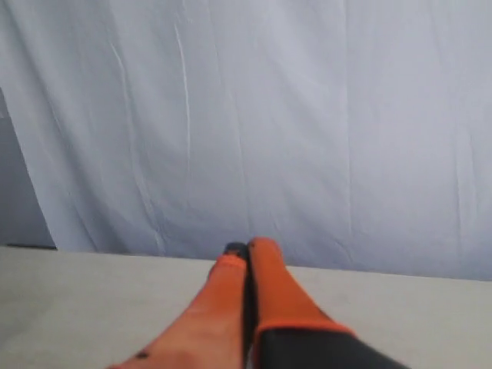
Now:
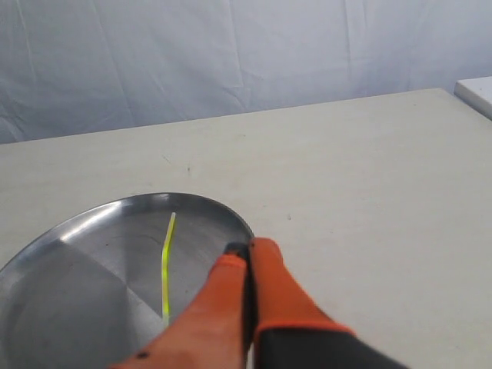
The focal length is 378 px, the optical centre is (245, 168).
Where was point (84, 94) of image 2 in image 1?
[218, 223]
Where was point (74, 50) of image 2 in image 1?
[219, 190]
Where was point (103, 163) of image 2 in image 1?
hidden
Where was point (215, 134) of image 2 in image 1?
[321, 289]
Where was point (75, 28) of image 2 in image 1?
[224, 176]
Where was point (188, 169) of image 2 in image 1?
hidden
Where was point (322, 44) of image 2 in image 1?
[433, 219]
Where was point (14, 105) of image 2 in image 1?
[165, 222]
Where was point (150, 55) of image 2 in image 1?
[276, 203]
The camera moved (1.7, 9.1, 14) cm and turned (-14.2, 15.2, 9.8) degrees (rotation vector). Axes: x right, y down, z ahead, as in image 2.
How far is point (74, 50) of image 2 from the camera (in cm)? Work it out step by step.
Match in image 1: (219, 190)
Lens distortion: small
With the camera's turn undone = (219, 190) rotated by (14.2, -15.2, -9.8) degrees = (109, 107)
Parallax in y = 107 - 50 = 57 px
Pixels from centre = 107 - 168 = -61 px
Depth = (focal length * move down - pixels from centre * move ahead) / parallax = (378 * 9.1 - (-61) * 14) / 57 = (3439.8 - (-854)) / 57 = 4293.8 / 57 = 75.3 cm
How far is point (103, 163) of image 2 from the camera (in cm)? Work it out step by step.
Match in image 1: hidden, so can't triangulate
Estimated depth ≈ 59.8 cm
